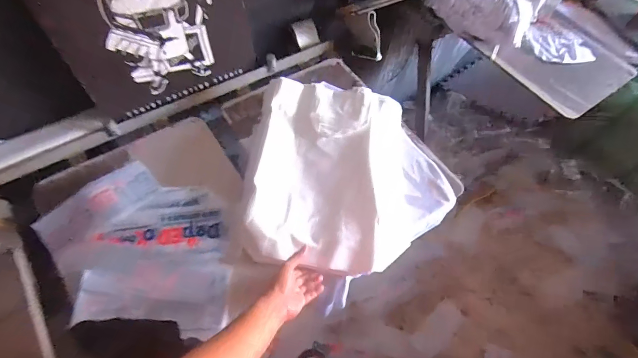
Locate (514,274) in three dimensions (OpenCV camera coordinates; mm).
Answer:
(945, 461, 1616)

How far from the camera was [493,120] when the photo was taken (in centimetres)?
166.2

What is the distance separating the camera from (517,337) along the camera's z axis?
153.8cm

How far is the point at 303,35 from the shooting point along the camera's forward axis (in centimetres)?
102.0

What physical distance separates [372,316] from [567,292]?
0.913 metres

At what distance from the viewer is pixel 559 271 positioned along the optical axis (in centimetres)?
155.5

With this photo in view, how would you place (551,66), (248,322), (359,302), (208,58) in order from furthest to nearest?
1. (359,302)
2. (551,66)
3. (208,58)
4. (248,322)

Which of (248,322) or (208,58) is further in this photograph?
(208,58)

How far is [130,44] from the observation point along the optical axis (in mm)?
751

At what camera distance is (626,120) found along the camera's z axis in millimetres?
1505

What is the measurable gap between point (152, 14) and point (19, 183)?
0.477 meters

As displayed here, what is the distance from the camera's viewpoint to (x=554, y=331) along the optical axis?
1.484 meters

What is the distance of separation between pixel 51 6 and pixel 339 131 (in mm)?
631

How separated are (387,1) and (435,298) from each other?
1.128 metres

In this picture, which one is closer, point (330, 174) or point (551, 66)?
point (330, 174)

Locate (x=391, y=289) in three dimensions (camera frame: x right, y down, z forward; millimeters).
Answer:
(311, 471, 1426)

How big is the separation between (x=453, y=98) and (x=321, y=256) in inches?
61.83

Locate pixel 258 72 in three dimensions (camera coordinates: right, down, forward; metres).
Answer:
(-0.175, -0.308, 0.969)

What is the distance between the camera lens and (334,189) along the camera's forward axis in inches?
30.18

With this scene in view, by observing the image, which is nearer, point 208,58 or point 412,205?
point 412,205

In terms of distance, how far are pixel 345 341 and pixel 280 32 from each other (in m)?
1.169

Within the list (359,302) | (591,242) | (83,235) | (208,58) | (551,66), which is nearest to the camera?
(83,235)

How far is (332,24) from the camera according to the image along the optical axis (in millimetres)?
1059
